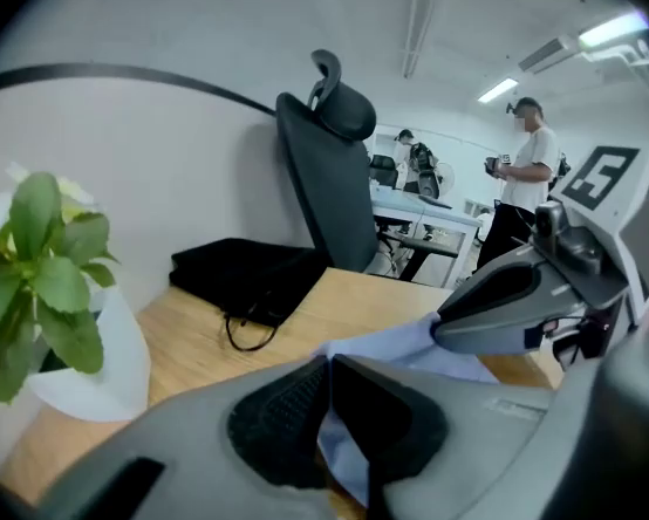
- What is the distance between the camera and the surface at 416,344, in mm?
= 122
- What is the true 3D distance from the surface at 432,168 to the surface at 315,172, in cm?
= 272.3
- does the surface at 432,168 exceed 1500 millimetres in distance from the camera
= yep
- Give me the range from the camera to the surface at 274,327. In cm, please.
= 14.5
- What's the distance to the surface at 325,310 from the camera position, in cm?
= 17.0
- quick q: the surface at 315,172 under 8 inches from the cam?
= nope
